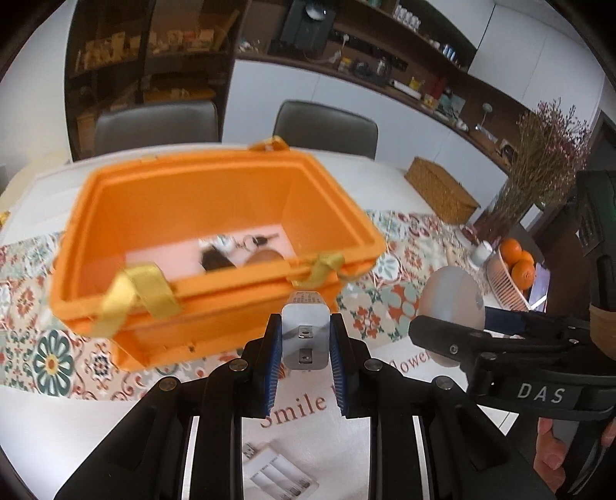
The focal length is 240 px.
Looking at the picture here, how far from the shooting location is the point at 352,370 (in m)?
0.073

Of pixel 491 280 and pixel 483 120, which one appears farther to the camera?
pixel 483 120

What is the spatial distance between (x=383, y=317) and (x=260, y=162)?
0.938 feet

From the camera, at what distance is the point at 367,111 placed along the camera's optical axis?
1072 millimetres

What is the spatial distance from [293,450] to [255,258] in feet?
0.786

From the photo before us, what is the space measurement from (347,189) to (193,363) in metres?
0.510

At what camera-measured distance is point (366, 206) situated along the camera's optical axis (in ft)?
1.778

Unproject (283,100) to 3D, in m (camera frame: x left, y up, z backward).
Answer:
(0.101, 0.733, -0.896)

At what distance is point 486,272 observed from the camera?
1.767 feet

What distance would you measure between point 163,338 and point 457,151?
2.004 metres

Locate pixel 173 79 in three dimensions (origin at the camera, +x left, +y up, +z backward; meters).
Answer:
(0.761, 1.055, -0.896)

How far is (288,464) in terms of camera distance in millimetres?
178

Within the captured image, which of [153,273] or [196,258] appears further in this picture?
[196,258]

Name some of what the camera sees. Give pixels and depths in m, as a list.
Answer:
- open orange box [185,215]: 0.284 m
- white plug adapter [305,339]: 0.111 m

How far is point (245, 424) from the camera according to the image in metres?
0.204

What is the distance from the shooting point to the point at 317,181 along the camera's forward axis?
28.4cm

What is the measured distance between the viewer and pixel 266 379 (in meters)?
0.071

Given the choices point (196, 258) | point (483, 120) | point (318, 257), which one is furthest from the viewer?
point (483, 120)
